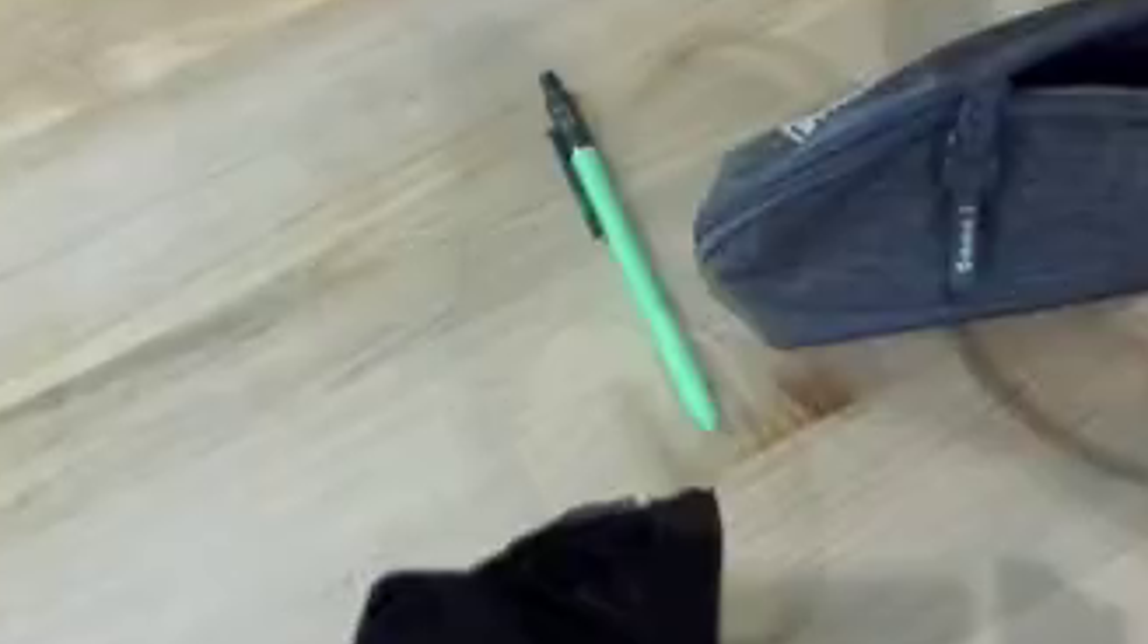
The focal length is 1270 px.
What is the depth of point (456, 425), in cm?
45.2
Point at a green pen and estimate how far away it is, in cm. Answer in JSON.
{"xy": [635, 274], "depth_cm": 45.6}
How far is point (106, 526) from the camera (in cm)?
44.1
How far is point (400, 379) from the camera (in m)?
0.454
